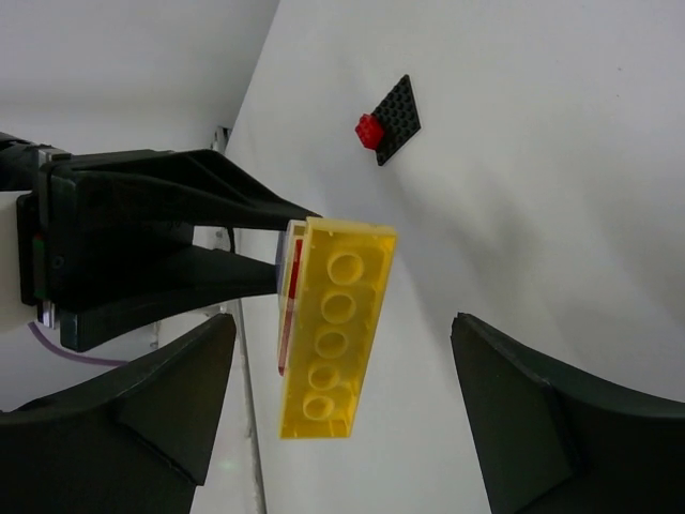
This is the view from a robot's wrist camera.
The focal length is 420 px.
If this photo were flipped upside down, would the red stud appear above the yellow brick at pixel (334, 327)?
no

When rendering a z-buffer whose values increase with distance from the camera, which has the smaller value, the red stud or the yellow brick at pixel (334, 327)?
the yellow brick

